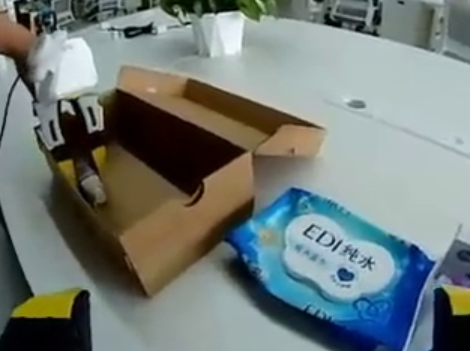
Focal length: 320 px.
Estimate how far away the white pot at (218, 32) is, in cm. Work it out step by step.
Real size: about 13.8 cm
Edges: (193, 37), (243, 32)
Apparent size = sqrt((243 - 193)^2 + (37 - 32)^2) = 50 px
Depth = focal length * real size / apparent size = 320 * 13.8 / 50 = 88.3 cm
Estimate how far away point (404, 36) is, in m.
2.839
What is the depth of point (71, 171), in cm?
37.4
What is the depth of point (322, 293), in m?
0.242
